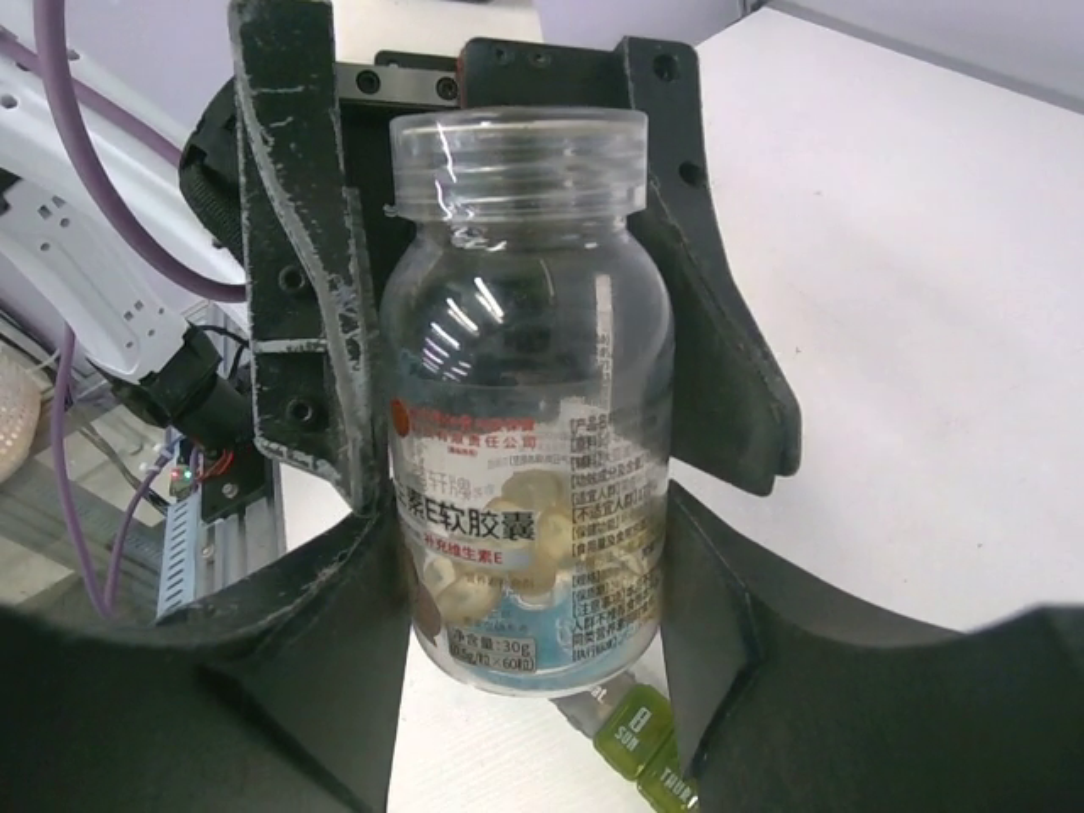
Question: Guess how far the bottle is from the lens.
A: 0.068 metres B: 0.095 metres
Answer: B

Question: How much is the width of the bottle?
A: 0.022 metres B: 0.096 metres C: 0.046 metres D: 0.201 metres
Answer: C

Question: Length of the bottle?
A: 0.134 metres B: 0.095 metres
Answer: B

